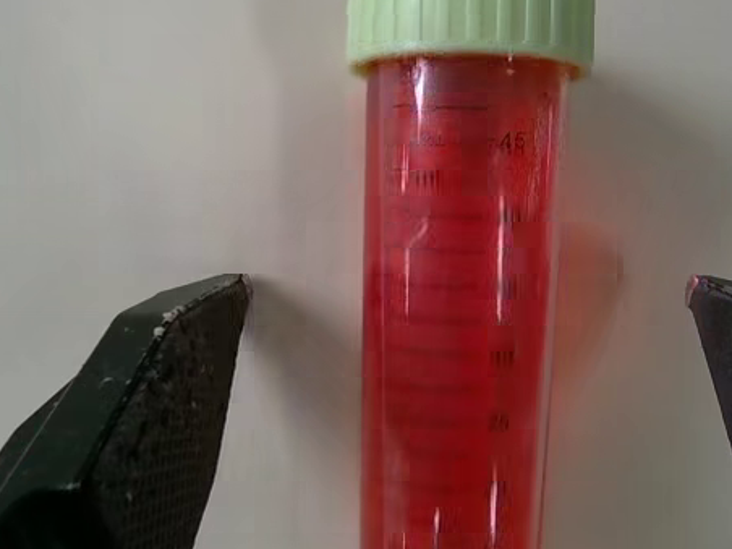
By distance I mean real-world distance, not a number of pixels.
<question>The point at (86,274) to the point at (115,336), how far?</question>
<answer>0.040 m</answer>
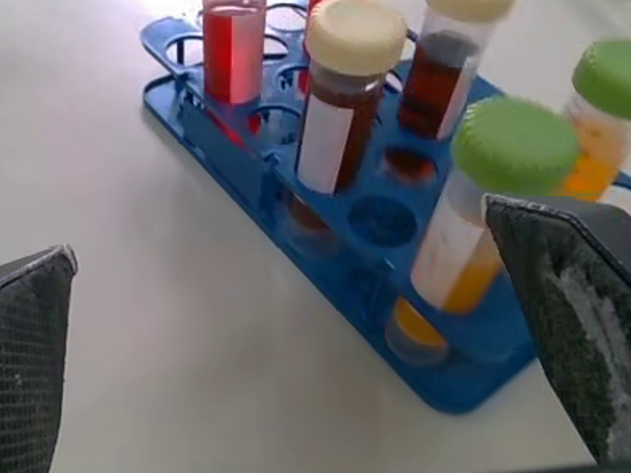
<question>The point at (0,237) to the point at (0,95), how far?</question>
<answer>0.104 m</answer>
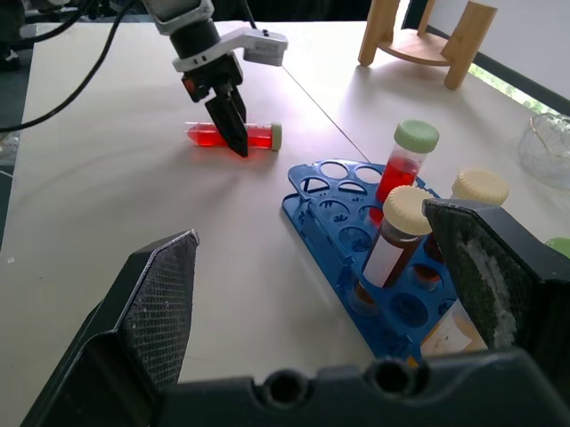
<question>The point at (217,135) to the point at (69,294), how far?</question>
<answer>0.226 m</answer>
